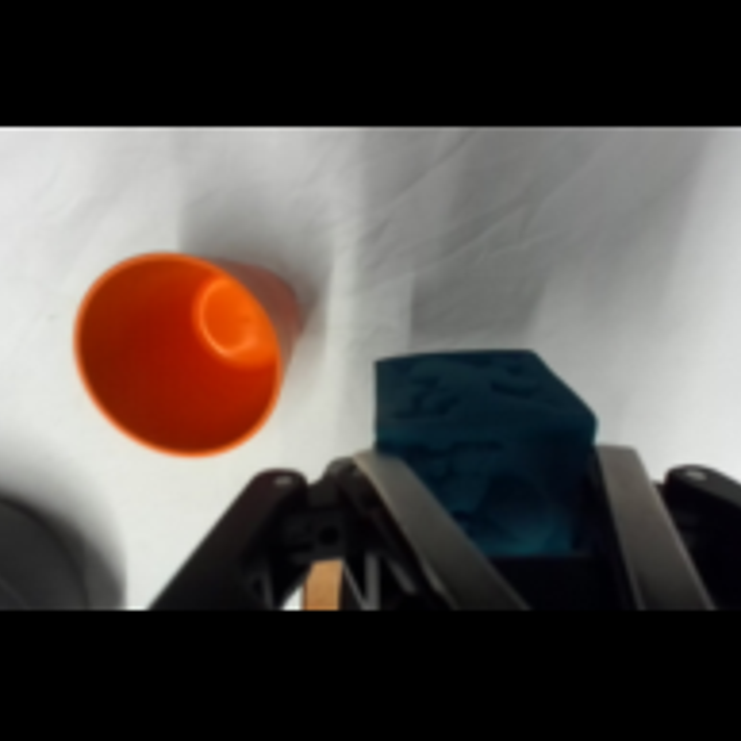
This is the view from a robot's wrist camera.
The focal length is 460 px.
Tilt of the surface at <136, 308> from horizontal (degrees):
86°
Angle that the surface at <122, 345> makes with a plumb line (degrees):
5°
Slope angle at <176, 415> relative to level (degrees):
82°
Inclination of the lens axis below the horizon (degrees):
74°
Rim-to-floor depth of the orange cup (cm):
7.7 cm
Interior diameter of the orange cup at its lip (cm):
7.4 cm
